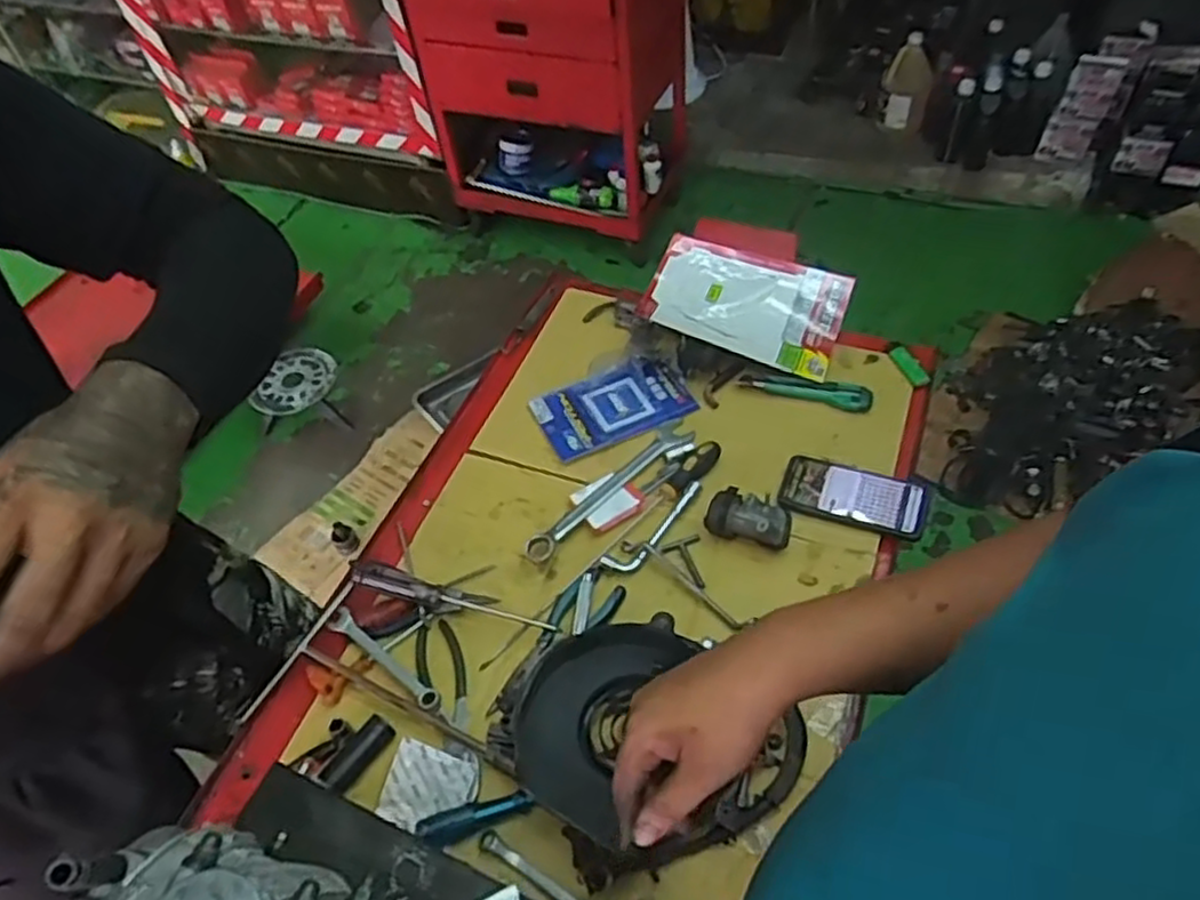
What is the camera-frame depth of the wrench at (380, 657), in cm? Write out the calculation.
Edge pixels: (334, 613), (439, 712)
Physical size parallel to the image plane ~ 15.4 cm
Size in the image = sqrt((439 - 334)**2 + (712 - 613)**2) = 144 px
Focal length ~ 800 px
Depth = focal length * physical size / size in the image = 800 * 15.4 / 144 = 85.6 cm
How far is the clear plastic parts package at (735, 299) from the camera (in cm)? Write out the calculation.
Edge pixels: (653, 276), (839, 334)
Physical size parallel to the image plane ~ 27.2 cm
Size in the image = sqrt((839 - 653)**2 + (334 - 276)**2) = 195 px
Depth = focal length * physical size / size in the image = 800 * 27.2 / 195 = 111.6 cm
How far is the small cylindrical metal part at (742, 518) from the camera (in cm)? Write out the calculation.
Edge pixels: (707, 507), (790, 535)
Physical size parallel to the image plane ~ 10.1 cm
Size in the image = sqrt((790 - 707)**2 + (535 - 507)**2) = 88 px
Depth = focal length * physical size / size in the image = 800 * 10.1 / 88 = 91.8 cm
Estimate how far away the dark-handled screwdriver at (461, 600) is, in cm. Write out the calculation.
Edge pixels: (352, 565), (556, 631)
Physical size parallel to the image plane ~ 23.4 cm
Size in the image = sqrt((556 - 352)**2 + (631 - 565)**2) = 214 px
Depth = focal length * physical size / size in the image = 800 * 23.4 / 214 = 87.5 cm
